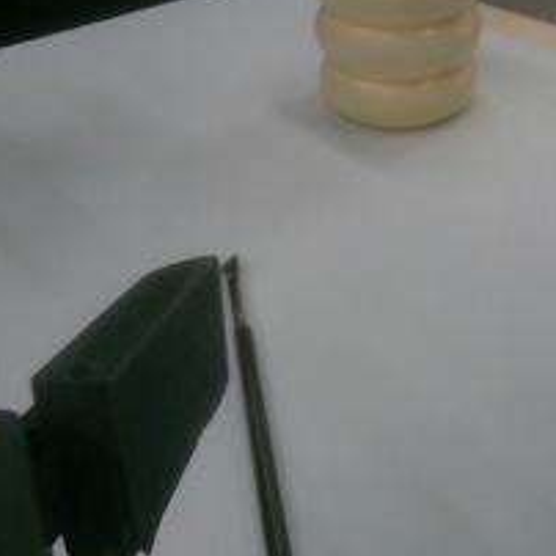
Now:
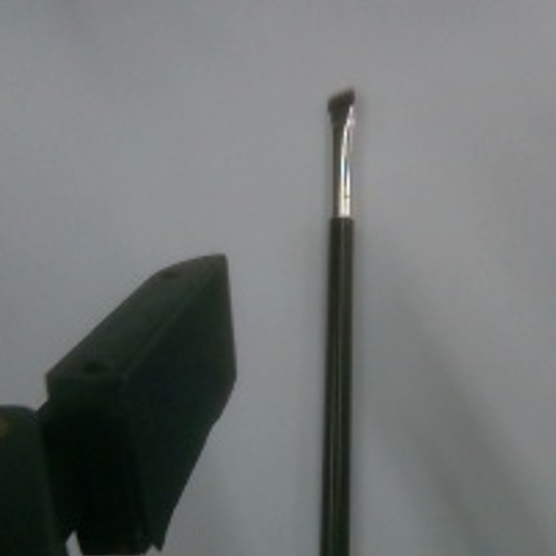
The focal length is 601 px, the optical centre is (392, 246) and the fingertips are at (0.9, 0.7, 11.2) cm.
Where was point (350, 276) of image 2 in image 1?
[255, 363]
